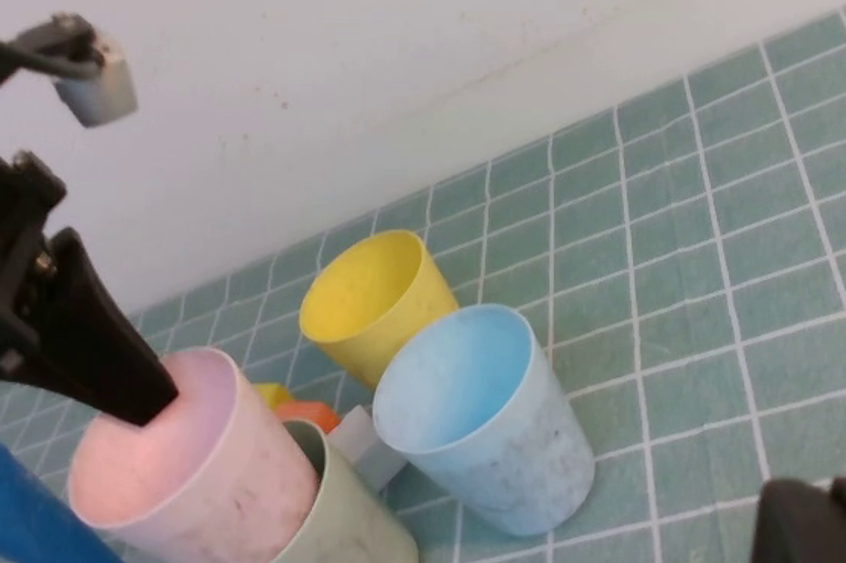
is the light blue cup at (469, 400) thinner than 4 cm across
(Y/N)
Answer:
N
Quick question, how long is the light blue cup at (469, 400) in centimeters?
Answer:
10.4
